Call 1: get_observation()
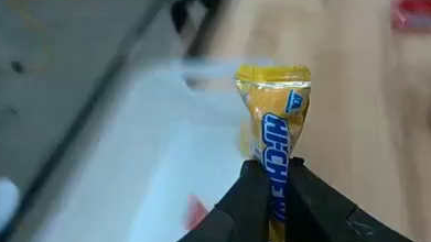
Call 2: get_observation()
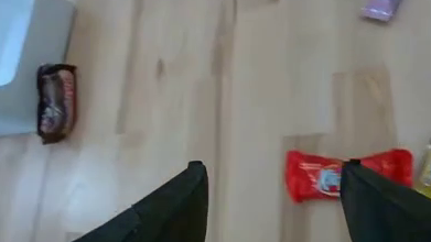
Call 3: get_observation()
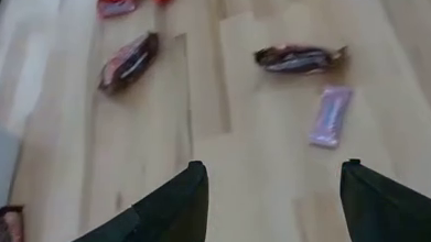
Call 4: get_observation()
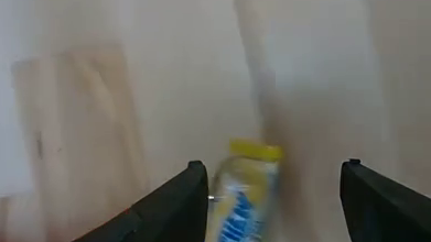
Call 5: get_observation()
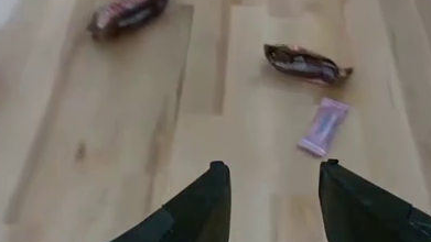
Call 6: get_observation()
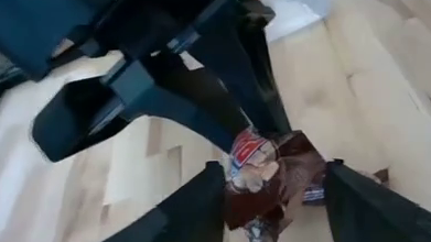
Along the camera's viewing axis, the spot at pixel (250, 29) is 6.6 inches out.
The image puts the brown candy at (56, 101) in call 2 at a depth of 15.5 inches.
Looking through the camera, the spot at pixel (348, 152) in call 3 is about 11.7 inches away.
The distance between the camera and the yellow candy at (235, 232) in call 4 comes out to 4.6 inches.
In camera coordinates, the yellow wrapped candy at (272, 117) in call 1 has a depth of 4.0 inches.
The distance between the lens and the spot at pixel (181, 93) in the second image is 13.6 inches.
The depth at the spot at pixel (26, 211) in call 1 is 60.5 inches.
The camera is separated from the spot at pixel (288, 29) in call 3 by 15.2 inches.
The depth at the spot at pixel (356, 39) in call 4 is 4.9 inches.
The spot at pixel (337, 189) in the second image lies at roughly 9.3 inches from the camera.
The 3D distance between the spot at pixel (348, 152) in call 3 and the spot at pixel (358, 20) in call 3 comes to 5.8 inches.
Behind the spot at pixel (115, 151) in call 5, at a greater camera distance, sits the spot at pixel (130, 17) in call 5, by 2.4 inches.
